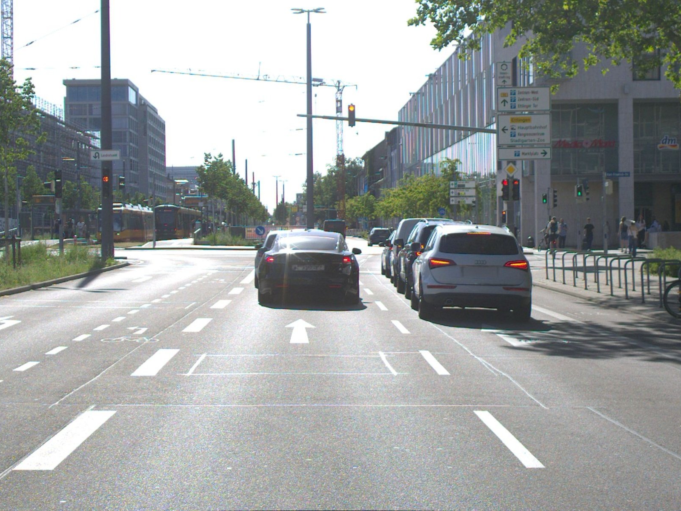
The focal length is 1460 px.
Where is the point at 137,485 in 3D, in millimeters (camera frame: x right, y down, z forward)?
(-1209, 1360, 8676)

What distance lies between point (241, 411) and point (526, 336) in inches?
368

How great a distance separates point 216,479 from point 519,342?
11.7 m

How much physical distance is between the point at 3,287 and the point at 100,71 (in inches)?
1090

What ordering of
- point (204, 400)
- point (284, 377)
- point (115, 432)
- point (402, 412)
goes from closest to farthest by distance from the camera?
point (115, 432) → point (402, 412) → point (204, 400) → point (284, 377)

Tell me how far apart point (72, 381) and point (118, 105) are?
4178 cm

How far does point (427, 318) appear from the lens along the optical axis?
2526 cm

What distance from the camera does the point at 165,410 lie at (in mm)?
12104

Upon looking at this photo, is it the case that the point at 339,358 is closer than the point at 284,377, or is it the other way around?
the point at 284,377

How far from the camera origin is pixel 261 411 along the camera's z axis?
40.1ft

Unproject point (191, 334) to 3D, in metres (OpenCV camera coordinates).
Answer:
(-2.09, 1.10, 20.52)

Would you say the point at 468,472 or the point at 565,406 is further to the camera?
the point at 565,406

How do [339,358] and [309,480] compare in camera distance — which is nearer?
[309,480]

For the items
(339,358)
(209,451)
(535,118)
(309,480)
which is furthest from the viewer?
(535,118)

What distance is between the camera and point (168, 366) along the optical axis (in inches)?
631

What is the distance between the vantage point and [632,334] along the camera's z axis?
2225 centimetres

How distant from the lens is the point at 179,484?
871cm

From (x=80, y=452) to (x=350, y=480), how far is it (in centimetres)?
215

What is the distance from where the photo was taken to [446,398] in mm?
13220

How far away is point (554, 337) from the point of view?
21025 mm

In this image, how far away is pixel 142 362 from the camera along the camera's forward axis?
1647 centimetres

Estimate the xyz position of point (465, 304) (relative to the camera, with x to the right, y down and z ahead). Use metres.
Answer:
(2.08, 0.80, 24.26)

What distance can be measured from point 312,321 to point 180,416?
11.6 metres
